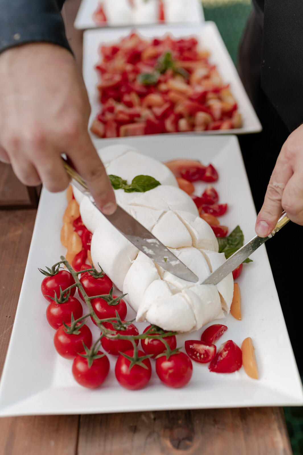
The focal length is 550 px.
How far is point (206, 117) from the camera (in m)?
0.852
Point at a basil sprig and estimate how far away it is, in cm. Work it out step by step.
Position in the image: (135, 184)
Edges: (110, 182), (160, 184)
Span in pixels = √((160 - 110)² + (184 - 182)²) = 50 px
Real span ≈ 5.7 cm
Distance = focal length × real span / span in pixels = 550 × 5.7 / 50 = 62.7 cm
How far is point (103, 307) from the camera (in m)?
0.544
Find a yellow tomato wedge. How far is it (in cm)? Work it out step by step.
Position in the image: (249, 358)
Edges: (245, 338), (253, 378)
Span in pixels = √((253 - 245)² + (378 - 338)²) = 41 px
Real span ≈ 3.9 cm
Distance = focal length × real span / span in pixels = 550 × 3.9 / 41 = 52.3 cm
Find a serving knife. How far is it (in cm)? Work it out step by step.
Position in the image: (137, 233)
Edges: (63, 160), (196, 281)
Span in pixels = √((196 - 63)² + (281 - 160)²) = 180 px
Real span ≈ 17.2 cm
Distance = focal length × real span / span in pixels = 550 × 17.2 / 180 = 52.6 cm
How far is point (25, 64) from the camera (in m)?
0.404
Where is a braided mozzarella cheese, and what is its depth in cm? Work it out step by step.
Position in the image: (171, 232)
Edges: (107, 148), (198, 328)
Span in pixels = √((198 - 107)² + (328 - 148)²) = 202 px
Real span ≈ 20.9 cm
Distance = focal length × real span / span in pixels = 550 × 20.9 / 202 = 56.9 cm
